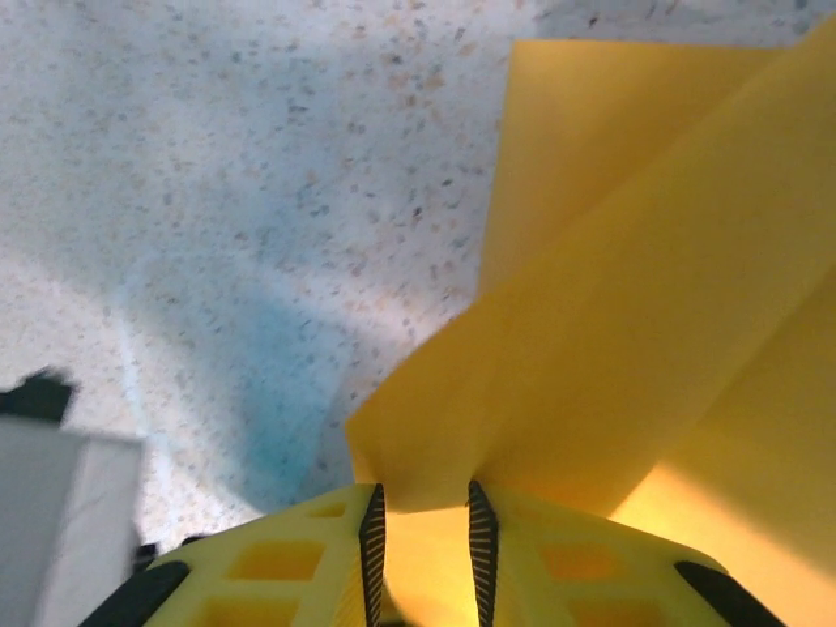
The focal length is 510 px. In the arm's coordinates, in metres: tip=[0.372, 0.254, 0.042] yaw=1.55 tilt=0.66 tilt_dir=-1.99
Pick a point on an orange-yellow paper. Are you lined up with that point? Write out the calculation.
Orange-yellow paper: at (660, 241)
Spot straight below the gripper: (453, 487)
Gap right in the picture ≈ 0.030 m
Gap up in the picture ≈ 0.048 m
Picture right, in the arm's axes = (cos(yaw), sin(yaw)) = (cos(1.55), sin(1.55)) = (0.021, 1.000)
Picture up, in the arm's axes = (-sin(yaw), cos(yaw)) = (-1.000, 0.021)
Move = gap right × picture right + gap up × picture up = 0.030 × (0.021, 1.000) + 0.048 × (-1.000, 0.021) = (-0.047, 0.031) m
Target = tip + move = (0.372, 0.254) + (-0.047, 0.031) = (0.325, 0.285) m
Distance to move = √((-0.047)² + 0.031²) = 0.056 m
Lined up (within 0.02 m)? 0.056 ≥ 0.02, so no
